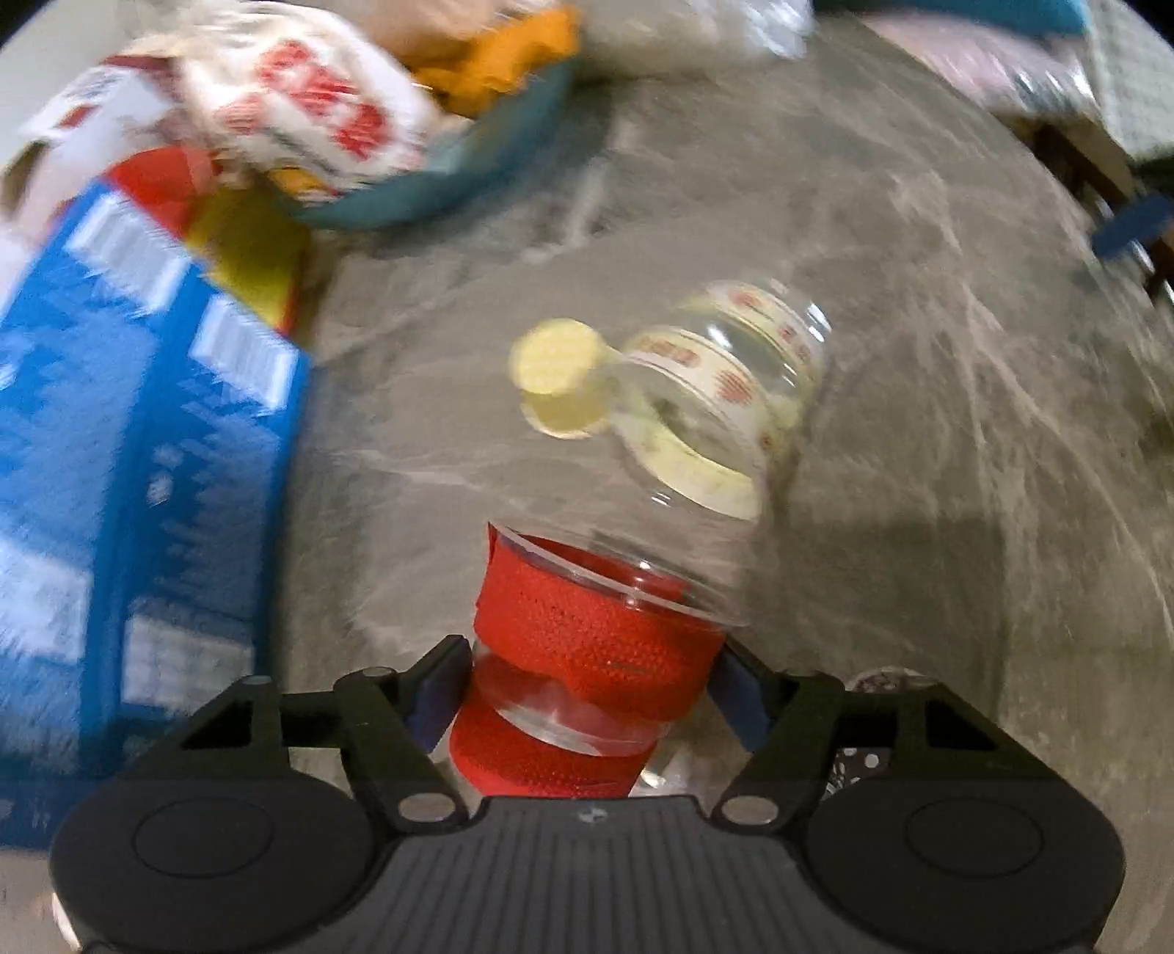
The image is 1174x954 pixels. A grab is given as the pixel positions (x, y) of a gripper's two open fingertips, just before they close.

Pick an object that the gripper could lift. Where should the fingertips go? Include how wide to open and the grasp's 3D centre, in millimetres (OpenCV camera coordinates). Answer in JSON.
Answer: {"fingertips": [[580, 404], [843, 412]], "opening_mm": 87, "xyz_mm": [38, -37, 169]}

